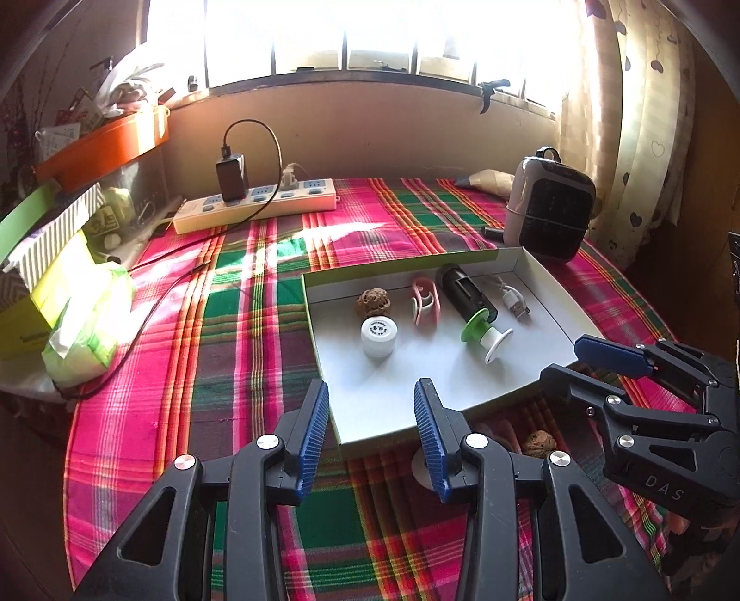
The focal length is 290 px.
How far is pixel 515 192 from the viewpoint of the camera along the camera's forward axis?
0.946 feet

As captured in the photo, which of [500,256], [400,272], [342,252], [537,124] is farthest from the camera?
[537,124]

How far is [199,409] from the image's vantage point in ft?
0.58

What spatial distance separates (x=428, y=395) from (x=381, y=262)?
0.528 feet

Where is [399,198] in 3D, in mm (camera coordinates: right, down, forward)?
(49, -191, 441)

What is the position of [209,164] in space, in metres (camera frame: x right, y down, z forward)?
(-0.328, -0.307, 0.457)

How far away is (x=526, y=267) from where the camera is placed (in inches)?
11.13

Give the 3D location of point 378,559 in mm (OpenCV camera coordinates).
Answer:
(5, 140, 118)

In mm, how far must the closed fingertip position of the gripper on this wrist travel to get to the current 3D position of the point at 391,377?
77

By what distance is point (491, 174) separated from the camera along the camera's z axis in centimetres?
47.0

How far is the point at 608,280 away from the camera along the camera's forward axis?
0.32 metres

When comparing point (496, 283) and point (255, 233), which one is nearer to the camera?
point (496, 283)

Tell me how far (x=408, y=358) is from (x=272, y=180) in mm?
490

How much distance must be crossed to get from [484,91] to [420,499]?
2.311 feet

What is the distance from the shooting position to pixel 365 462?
162mm

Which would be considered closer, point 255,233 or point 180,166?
point 255,233

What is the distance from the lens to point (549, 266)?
32.4 centimetres

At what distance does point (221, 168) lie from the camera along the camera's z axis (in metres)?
0.33

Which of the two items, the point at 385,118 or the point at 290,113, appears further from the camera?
the point at 385,118

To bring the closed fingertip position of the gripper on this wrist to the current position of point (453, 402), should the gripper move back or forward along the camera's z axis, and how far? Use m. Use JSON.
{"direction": "forward", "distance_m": 0.061}

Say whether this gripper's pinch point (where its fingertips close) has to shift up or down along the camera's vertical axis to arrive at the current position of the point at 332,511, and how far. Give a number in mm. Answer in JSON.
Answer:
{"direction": "down", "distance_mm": 82}

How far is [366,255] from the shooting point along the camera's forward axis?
311mm

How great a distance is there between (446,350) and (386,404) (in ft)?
0.23

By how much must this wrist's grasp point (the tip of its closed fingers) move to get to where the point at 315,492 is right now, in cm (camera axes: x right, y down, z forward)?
(-3.3, 7.3, 1.6)

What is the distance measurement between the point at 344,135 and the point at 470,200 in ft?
0.92

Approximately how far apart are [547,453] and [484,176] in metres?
0.51

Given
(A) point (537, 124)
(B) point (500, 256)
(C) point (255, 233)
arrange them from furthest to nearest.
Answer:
(A) point (537, 124)
(C) point (255, 233)
(B) point (500, 256)
